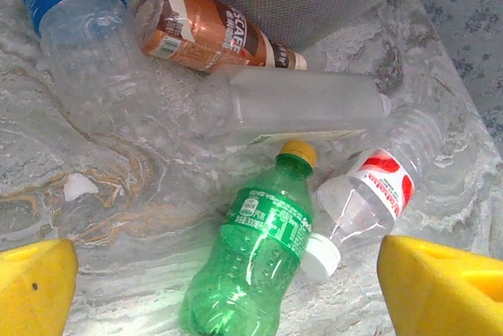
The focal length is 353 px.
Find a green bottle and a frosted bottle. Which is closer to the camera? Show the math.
Green bottle: pixel (256, 260), depth ~ 22.2 cm
Frosted bottle: pixel (297, 102), depth ~ 28.4 cm
Comparison: 22.2 < 28.4
Closer: green bottle
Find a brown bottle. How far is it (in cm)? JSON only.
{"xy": [199, 25], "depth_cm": 25.6}
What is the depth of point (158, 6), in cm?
24.6
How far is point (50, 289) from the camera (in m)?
0.08
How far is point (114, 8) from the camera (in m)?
0.23
